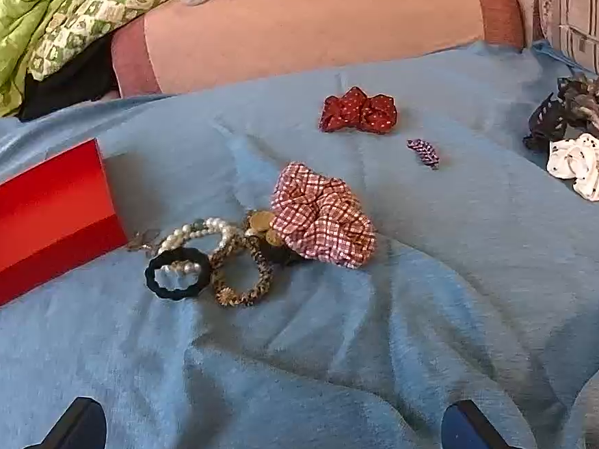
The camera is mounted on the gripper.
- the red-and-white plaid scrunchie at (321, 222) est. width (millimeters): 86
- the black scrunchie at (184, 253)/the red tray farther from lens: red tray
